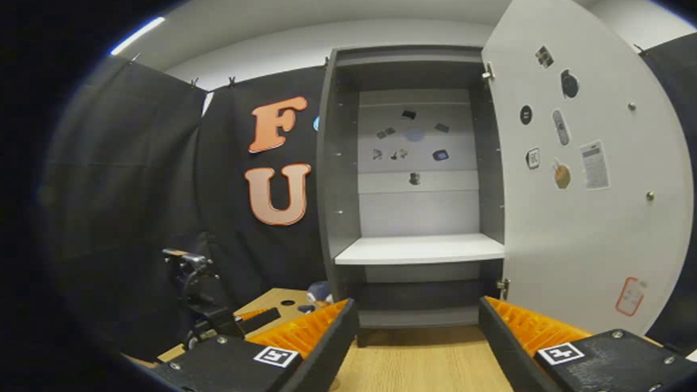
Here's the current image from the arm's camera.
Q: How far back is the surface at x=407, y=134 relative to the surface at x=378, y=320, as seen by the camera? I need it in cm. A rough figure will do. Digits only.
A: 24
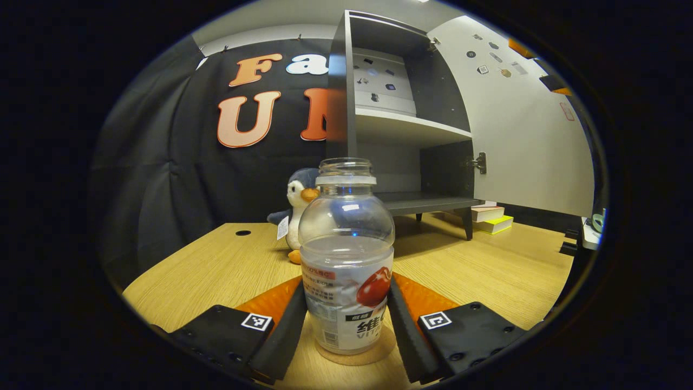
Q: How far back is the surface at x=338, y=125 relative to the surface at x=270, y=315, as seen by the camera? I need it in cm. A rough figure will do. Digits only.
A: 30
